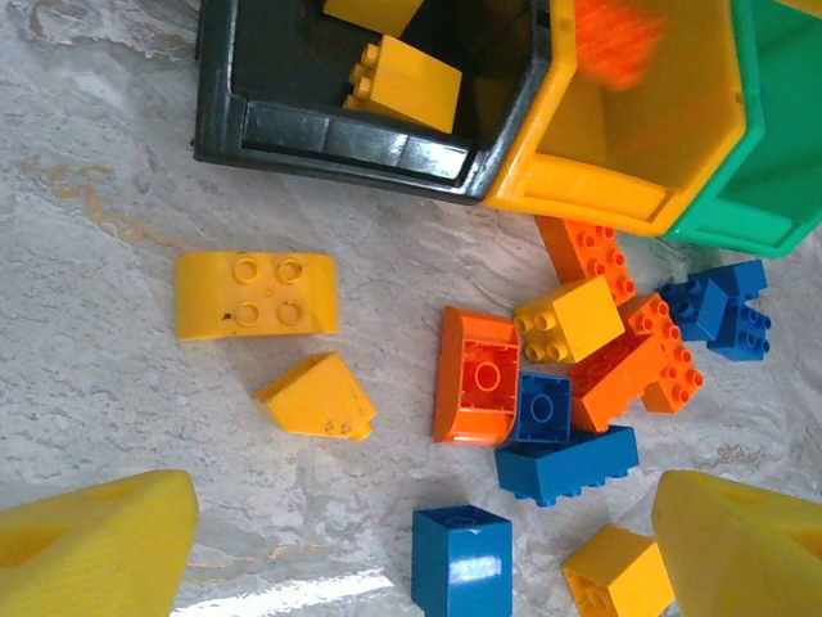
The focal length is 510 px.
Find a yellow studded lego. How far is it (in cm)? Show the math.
Position in the image: (233, 292)
Edges: (177, 297), (336, 289)
Apparent span = √((336 − 177)² + (297 − 289)²) = 159 px
Real span ≈ 6.0 cm
Depth = focal length × real span ÷ apparent span = 510 × 6.0 ÷ 159 = 19.2 cm
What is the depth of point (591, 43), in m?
0.286
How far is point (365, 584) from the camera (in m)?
0.212
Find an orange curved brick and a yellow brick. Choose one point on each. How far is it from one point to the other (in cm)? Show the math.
Orange curved brick: at (478, 379), depth ≈ 23.0 cm
Yellow brick: at (317, 399), depth ≈ 18.1 cm
Gap in the image plane ≈ 6.4 cm
Depth gap = 23.0 − 18.1 = 4.9 cm
Distance = √(gap in the image plane² + depth gap²) = √(6.4² + 4.9²) = 8.1 cm
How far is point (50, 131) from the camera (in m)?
0.180
